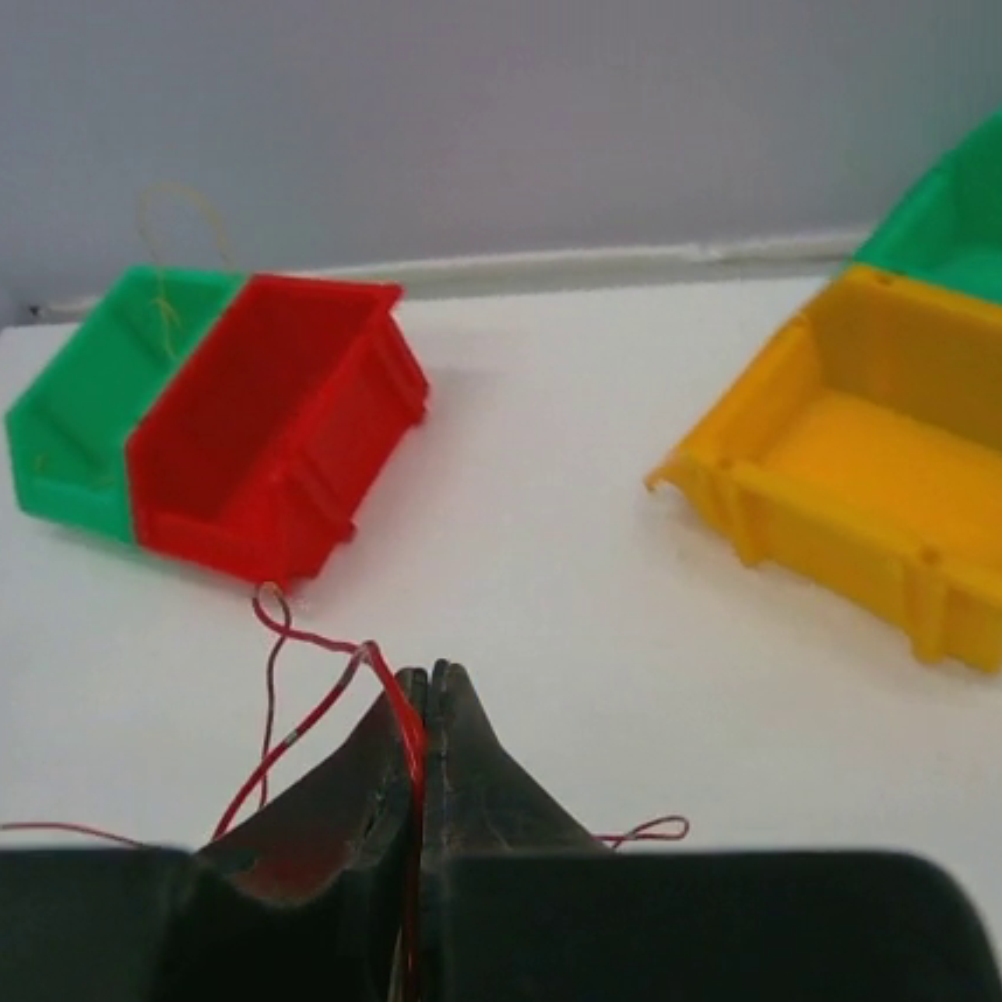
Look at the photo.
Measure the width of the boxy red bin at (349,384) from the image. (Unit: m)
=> 0.131 m
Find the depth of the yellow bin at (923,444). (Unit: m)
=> 0.432 m
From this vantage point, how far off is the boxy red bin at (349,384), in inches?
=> 19.5 in
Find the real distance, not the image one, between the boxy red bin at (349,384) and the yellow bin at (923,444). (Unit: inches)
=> 11.3 in
